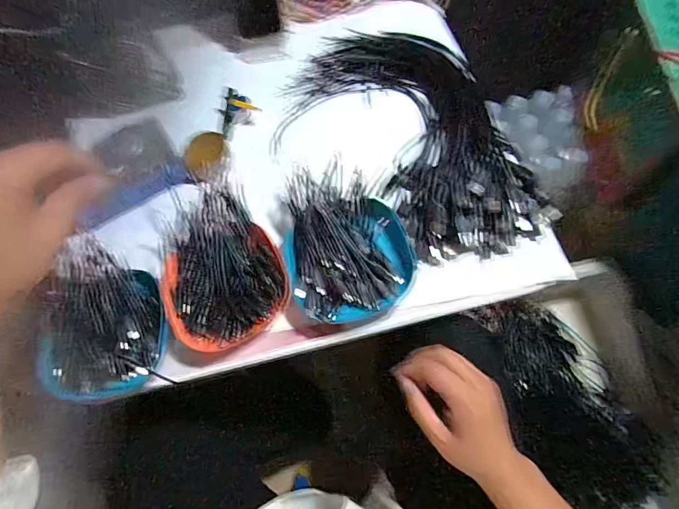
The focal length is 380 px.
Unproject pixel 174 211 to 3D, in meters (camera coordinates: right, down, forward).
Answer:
(-0.199, -0.051, 0.453)

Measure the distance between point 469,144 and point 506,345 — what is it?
443mm

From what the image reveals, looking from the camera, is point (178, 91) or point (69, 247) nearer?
point (69, 247)

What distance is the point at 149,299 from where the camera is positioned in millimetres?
440

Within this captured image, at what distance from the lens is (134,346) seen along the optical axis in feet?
1.403

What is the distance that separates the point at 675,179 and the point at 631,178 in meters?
0.091

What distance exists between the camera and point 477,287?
1.409ft

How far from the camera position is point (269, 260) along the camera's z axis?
1.463 feet

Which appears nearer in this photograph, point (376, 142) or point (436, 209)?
point (436, 209)

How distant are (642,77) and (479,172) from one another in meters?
0.419

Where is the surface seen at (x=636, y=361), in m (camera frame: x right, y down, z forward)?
(0.568, 0.204, 0.738)

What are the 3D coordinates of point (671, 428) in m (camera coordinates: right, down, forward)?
(0.585, 0.307, 0.682)

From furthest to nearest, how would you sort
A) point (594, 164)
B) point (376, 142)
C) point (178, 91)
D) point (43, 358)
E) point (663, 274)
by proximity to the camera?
point (594, 164) → point (663, 274) → point (178, 91) → point (376, 142) → point (43, 358)

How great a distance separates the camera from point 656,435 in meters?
0.717

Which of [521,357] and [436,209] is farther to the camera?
[521,357]

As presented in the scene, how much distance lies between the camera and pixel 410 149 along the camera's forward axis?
49.8 cm

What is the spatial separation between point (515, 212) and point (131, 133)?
0.494m

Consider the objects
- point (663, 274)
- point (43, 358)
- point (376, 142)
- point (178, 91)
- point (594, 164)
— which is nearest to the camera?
point (43, 358)

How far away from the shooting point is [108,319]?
43.0 cm

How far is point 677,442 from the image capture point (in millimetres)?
676

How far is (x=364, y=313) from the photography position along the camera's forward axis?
42.0 cm

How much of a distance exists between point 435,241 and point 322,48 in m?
0.343

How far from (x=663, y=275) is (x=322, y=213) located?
0.602 metres
